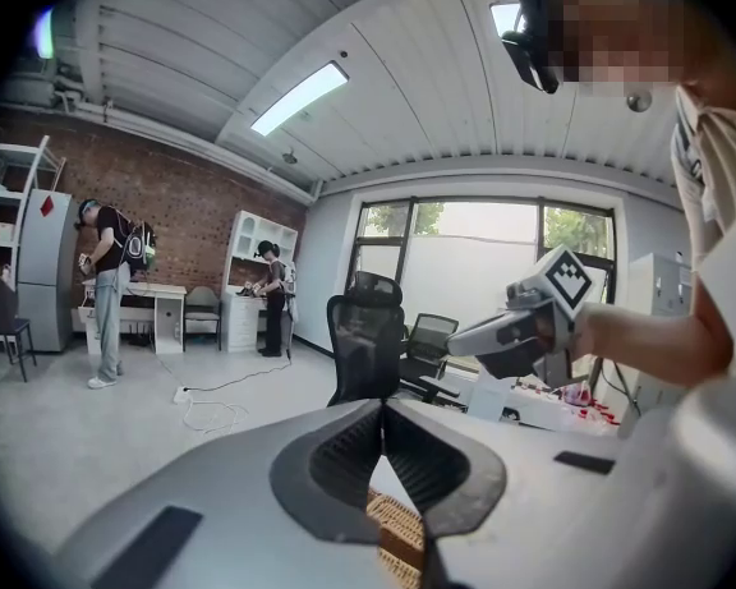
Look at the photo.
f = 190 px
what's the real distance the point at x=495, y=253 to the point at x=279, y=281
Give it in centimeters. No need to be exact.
260 centimeters
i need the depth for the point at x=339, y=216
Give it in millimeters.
2974 millimeters
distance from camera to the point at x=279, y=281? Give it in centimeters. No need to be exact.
227 centimeters
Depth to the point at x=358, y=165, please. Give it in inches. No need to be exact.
99 inches
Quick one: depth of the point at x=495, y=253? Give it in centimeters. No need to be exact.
196 centimeters
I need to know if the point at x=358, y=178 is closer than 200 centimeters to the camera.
no
